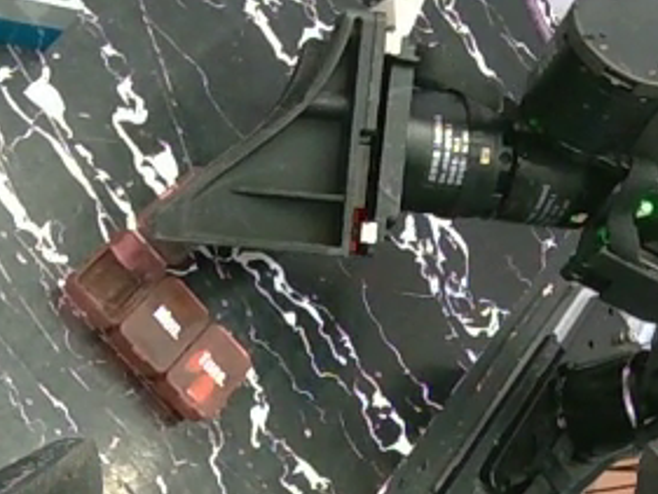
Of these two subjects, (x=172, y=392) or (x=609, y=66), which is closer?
(x=609, y=66)

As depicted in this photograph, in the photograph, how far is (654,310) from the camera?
0.425m

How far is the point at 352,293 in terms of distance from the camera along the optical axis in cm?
50.9

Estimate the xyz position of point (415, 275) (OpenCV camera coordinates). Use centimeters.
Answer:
(5.2, 1.7, 54.5)

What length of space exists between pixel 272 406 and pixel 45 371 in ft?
0.377

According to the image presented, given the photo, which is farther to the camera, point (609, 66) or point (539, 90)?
point (539, 90)

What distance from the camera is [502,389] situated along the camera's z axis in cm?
56.7

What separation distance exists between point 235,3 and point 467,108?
0.167 m

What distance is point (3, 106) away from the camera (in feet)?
1.356

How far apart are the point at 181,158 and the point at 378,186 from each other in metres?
0.116

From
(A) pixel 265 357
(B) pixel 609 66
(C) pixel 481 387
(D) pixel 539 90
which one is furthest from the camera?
(C) pixel 481 387

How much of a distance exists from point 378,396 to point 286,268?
0.086 meters

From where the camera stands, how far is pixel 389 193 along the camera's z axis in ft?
1.289

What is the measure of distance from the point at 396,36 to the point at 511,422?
0.902 ft

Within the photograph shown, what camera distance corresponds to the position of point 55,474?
13.3 centimetres

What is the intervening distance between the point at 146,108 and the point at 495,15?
1.041 feet

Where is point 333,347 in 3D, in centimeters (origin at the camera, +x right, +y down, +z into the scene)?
(0.3, 5.4, 48.8)

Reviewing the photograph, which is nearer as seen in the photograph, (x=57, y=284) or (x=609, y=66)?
(x=609, y=66)

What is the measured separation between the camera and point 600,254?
1.358 ft

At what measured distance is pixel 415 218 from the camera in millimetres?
560

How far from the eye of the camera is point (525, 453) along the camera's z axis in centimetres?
55.0

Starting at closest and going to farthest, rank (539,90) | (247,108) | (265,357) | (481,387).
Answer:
(539,90) < (265,357) < (247,108) < (481,387)

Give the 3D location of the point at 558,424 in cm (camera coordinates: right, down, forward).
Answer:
(14.7, 11.4, 57.3)
